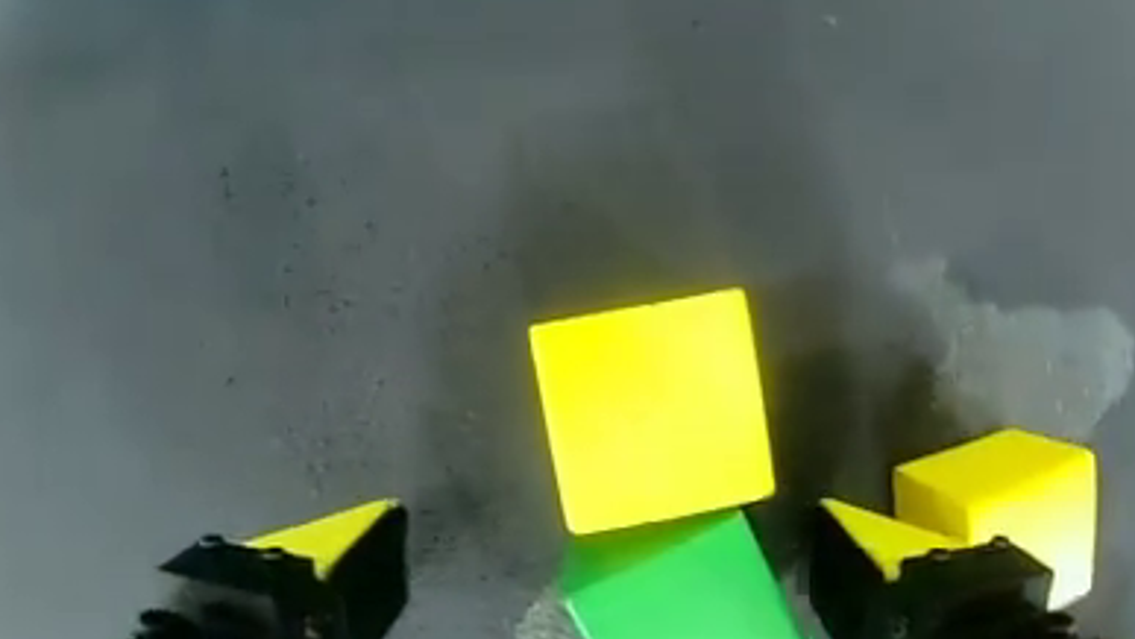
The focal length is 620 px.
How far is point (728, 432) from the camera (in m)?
0.079
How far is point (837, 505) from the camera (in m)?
0.097
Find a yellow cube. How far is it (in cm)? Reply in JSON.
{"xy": [652, 385], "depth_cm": 7.9}
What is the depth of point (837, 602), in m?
0.089
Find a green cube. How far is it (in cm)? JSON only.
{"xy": [678, 605], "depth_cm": 7.8}
